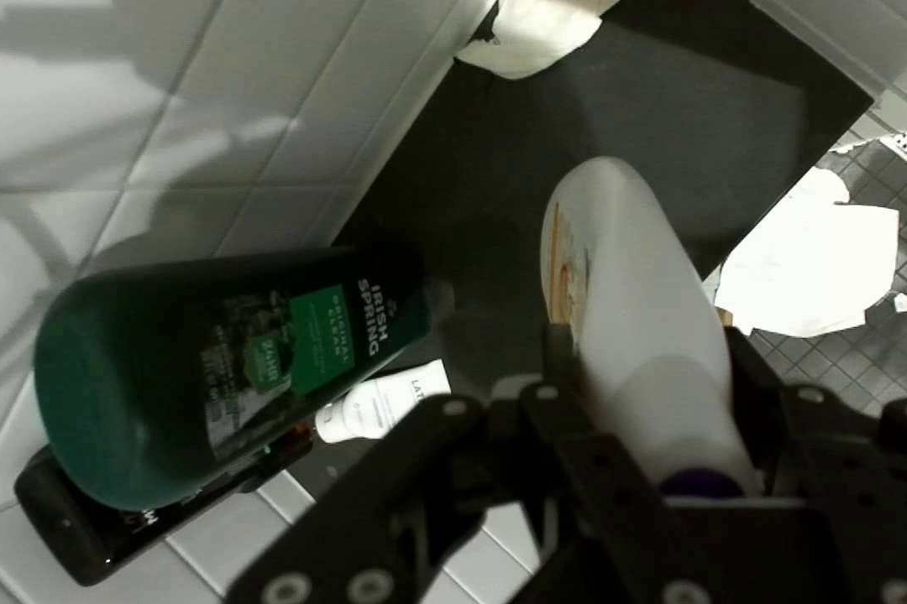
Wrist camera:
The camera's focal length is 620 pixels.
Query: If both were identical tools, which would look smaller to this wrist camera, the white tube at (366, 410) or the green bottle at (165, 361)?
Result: The white tube.
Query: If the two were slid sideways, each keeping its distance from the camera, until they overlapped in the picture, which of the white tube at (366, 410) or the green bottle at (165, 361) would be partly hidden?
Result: The white tube.
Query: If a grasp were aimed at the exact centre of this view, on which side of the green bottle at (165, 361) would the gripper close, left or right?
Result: Right.
